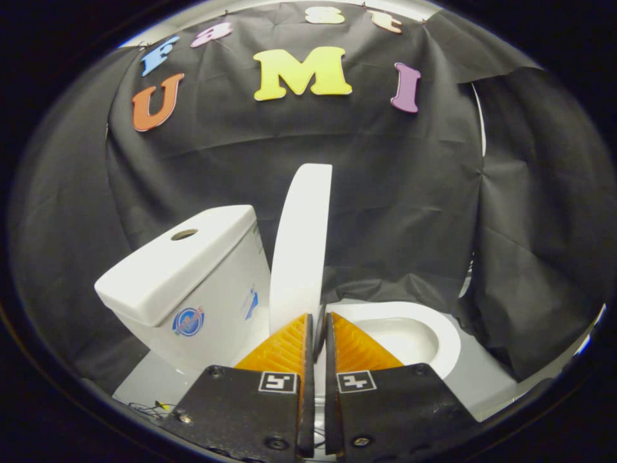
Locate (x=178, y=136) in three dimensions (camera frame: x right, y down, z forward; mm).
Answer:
(-644, -530, 752)

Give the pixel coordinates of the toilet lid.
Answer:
[302, 244]

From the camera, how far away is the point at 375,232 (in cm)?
103.9

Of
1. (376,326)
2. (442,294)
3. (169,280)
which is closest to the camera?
(169,280)

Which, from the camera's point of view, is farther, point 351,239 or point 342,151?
point 351,239

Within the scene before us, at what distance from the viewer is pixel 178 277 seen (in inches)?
7.57

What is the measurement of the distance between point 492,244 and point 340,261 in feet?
2.723

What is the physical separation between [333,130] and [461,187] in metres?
0.714

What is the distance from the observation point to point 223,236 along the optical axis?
1.029ft

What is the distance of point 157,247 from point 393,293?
1.218 meters

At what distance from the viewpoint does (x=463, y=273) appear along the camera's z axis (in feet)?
3.074

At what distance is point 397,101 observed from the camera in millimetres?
678

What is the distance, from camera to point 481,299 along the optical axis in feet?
2.559

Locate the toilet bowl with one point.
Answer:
(417, 334)

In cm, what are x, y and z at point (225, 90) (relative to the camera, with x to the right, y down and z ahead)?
(-38.9, -73.1, 66.2)

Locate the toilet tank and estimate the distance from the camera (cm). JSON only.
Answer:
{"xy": [186, 271], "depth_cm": 20.7}

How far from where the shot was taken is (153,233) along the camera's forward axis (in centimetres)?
95.6

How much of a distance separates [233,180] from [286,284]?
2.886ft

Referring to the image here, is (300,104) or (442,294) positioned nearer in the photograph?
(300,104)

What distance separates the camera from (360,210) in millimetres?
996
